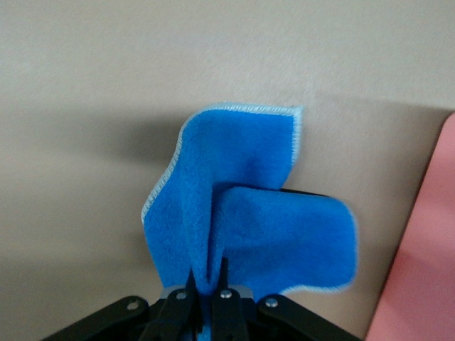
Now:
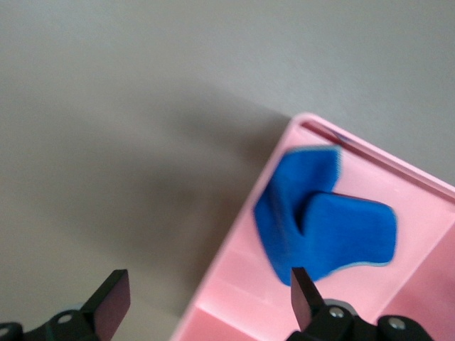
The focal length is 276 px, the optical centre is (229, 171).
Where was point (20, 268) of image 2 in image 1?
out of view
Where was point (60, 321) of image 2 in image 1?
on the gripper
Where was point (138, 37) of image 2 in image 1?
[128, 39]
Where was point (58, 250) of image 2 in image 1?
out of view
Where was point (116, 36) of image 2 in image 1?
[86, 48]
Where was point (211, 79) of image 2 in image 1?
[282, 79]
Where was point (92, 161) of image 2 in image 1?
[101, 274]
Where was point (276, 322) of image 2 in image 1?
out of view
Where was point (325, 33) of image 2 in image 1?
out of view
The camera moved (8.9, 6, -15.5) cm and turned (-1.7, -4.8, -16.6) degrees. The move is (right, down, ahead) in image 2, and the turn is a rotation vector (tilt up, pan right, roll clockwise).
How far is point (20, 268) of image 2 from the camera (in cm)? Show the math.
In image 1: out of view, so can't triangulate
Depth ≈ 44.7 cm
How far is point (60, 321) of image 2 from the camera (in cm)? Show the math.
In image 1: it moves with the camera, so can't triangulate
Depth ≈ 10.1 cm
